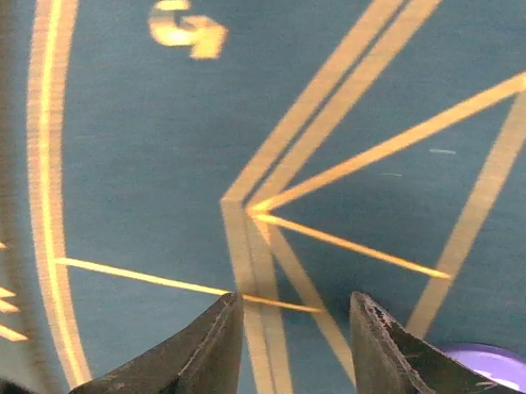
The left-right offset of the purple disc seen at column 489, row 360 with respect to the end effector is six centimetres right.
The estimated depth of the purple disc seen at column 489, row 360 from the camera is fifteen centimetres.
